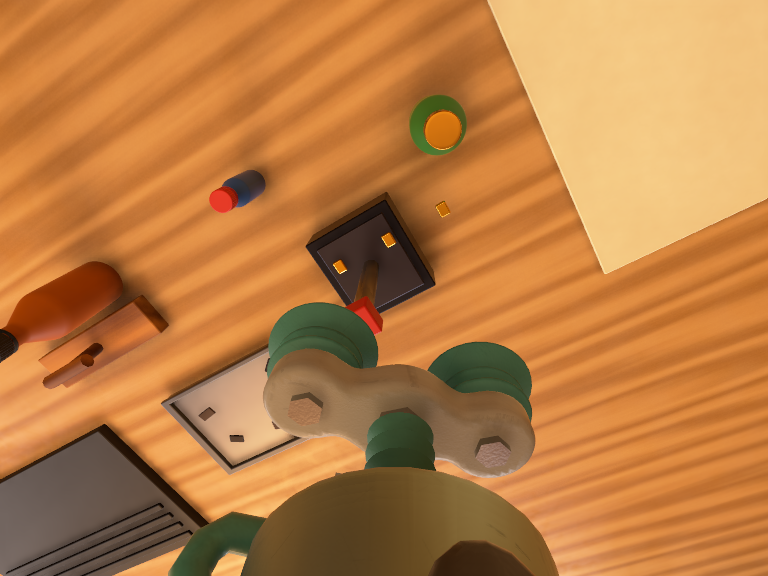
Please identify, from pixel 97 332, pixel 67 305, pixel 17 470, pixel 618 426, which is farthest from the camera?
pixel 17 470

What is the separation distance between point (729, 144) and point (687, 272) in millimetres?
154

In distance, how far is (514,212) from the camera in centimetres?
52.6

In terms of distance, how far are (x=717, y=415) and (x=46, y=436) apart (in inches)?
41.02

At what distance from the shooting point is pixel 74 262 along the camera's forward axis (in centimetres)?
57.9

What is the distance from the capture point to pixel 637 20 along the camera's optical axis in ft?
1.436

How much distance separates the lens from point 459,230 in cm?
53.8

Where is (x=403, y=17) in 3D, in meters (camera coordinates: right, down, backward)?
(0.020, -0.280, -0.449)

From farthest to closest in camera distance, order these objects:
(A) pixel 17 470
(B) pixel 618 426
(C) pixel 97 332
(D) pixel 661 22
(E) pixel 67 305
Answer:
(A) pixel 17 470, (B) pixel 618 426, (C) pixel 97 332, (E) pixel 67 305, (D) pixel 661 22

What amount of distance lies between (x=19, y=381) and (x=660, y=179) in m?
0.931

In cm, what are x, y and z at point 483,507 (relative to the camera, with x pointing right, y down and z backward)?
(1.4, 3.1, -6.1)

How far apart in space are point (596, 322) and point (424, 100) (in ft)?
1.226

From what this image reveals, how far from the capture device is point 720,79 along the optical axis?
1.495 ft

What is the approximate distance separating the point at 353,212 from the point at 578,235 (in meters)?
0.277

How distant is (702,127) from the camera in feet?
1.559

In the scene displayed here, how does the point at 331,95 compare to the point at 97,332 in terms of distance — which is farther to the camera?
the point at 97,332

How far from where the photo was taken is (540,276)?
1.832ft

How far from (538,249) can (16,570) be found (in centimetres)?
109.5

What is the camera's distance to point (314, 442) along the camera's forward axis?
2.260ft

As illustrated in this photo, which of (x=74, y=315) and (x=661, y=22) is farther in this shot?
(x=74, y=315)

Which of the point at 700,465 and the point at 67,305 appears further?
the point at 700,465

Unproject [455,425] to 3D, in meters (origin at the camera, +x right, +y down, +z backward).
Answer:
(0.018, 0.034, -0.108)

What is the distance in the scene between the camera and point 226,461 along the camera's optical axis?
0.691 metres
